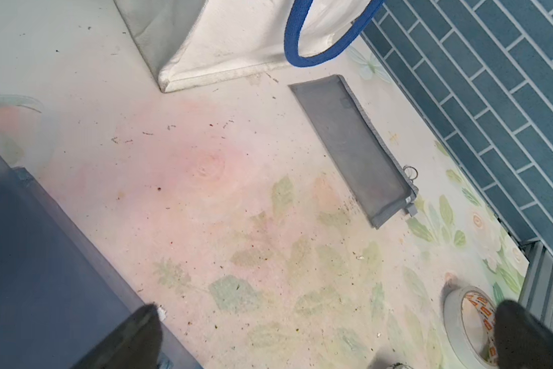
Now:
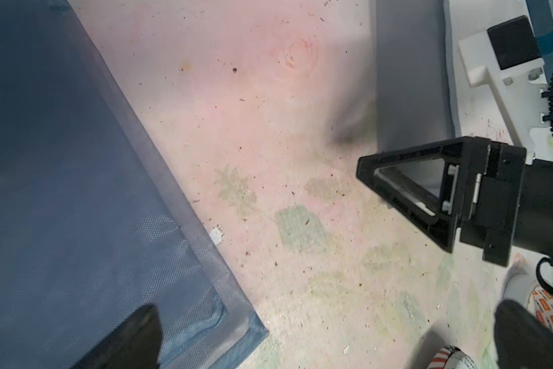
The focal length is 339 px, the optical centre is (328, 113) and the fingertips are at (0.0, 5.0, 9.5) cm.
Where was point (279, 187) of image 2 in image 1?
[209, 265]
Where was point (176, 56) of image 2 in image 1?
[112, 190]
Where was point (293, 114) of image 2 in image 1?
[211, 208]
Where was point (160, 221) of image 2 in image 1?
[113, 310]
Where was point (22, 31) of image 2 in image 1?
[2, 201]
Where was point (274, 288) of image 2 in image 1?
[217, 347]
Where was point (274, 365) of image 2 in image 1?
out of view
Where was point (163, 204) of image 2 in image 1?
[114, 295]
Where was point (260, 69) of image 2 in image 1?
[179, 183]
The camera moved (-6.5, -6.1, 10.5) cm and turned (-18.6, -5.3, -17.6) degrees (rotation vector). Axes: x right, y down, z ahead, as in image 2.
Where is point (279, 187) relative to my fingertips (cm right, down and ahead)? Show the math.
In image 1: (209, 265)
Lens distortion: small, but non-square pixels can throw off triangulation
Depth by eye ≈ 24.7 cm
Right of the camera ≈ -3.5 cm
Down from the camera ≈ 5.0 cm
Offset = (right, down, depth) − fingertips = (-3.5, 5.0, 24.7) − (0.0, 5.0, 9.5) = (-3.5, 0.0, 15.2) cm
Between the fingers? no
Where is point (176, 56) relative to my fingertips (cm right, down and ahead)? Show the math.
In image 1: (112, 190)
Lens distortion: small, but non-square pixels can throw off triangulation
Depth by eye ≈ 21.7 cm
Right of the camera ≈ -9.7 cm
Down from the camera ≈ -3.5 cm
Offset = (right, down, depth) − fingertips = (-9.7, -3.5, 21.7) − (0.0, 5.0, 9.5) = (-9.7, -8.5, 12.2) cm
Between the fingers? no
